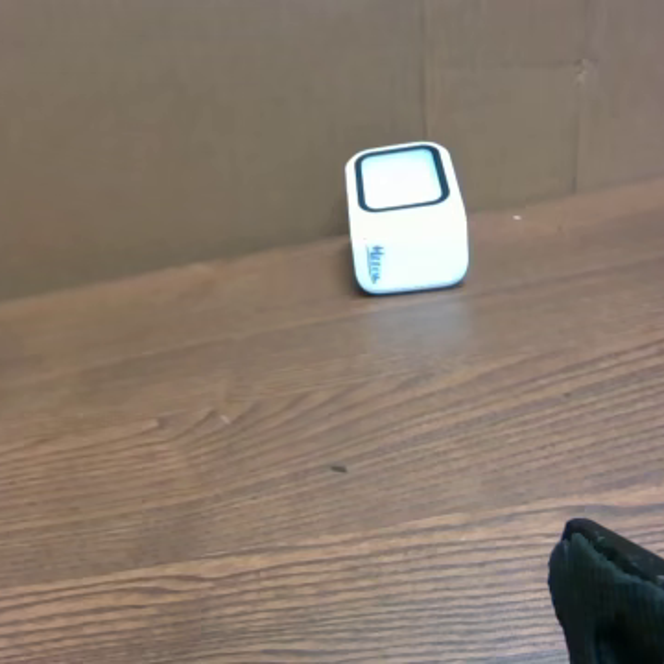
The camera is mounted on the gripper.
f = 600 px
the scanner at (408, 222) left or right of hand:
right
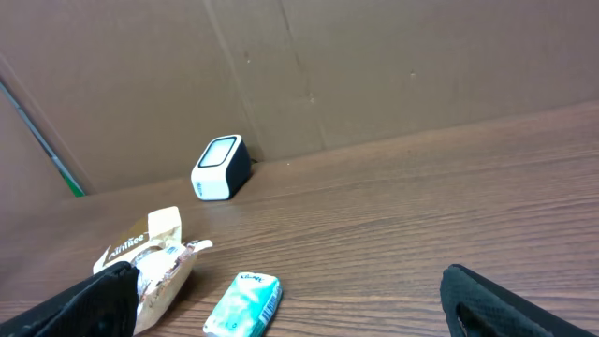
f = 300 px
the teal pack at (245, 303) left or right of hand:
left
